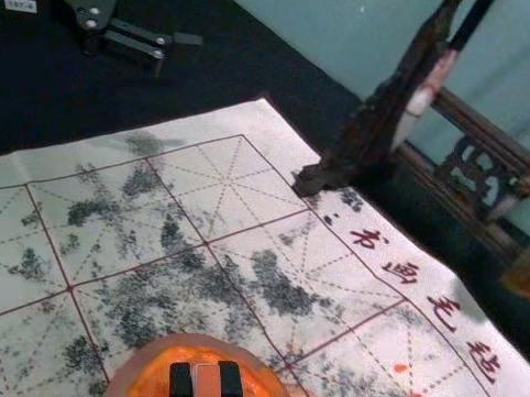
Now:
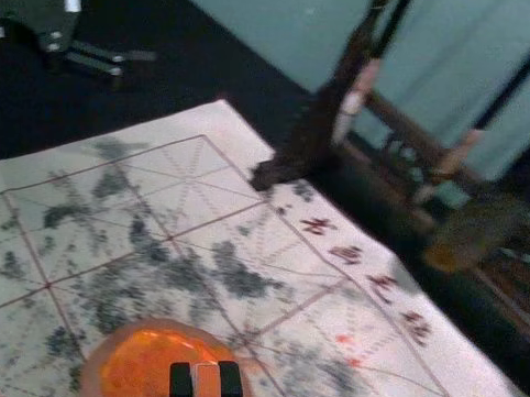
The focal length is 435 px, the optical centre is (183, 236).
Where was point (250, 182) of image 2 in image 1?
[293, 187]
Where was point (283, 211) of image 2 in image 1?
[329, 220]
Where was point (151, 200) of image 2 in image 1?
[185, 201]
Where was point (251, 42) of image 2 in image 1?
[294, 41]
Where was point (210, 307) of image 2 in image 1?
[249, 323]
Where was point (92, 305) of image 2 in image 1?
[118, 313]
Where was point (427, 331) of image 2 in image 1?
[497, 366]
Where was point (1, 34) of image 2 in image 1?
[34, 9]
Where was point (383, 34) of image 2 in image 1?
[463, 23]
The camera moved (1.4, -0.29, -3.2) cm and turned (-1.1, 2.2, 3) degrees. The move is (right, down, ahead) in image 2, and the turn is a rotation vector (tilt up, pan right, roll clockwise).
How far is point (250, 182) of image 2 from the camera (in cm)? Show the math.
In image 1: (293, 187)
Lens distortion: small
With the camera's turn undone = (293, 187) rotated by (1.1, -2.2, -3) degrees = (273, 174)
Parallax in x = 273 − 250 = 23 px
Pixels from centre = 273 − 183 = 90 px
Depth = (focal length × move right − pixels from centre × move ahead) ÷ parallax = (435 × 1.4 − 90 × (-3.2)) ÷ 23 = (609 − (-288)) ÷ 23 = 897 ÷ 23 = 39.0 cm
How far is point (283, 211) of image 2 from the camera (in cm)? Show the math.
In image 1: (329, 220)
Lens distortion: small
With the camera's turn undone = (329, 220) rotated by (1.1, -2.2, -3) degrees = (310, 205)
Parallax in x = 310 − 283 = 27 px
Pixels from centre = 310 − 183 = 127 px
Depth = (focal length × move right − pixels from centre × move ahead) ÷ parallax = (435 × 1.4 − 127 × (-3.2)) ÷ 27 = (609 − (-406.4)) ÷ 27 = 1015.4 ÷ 27 = 37.6 cm
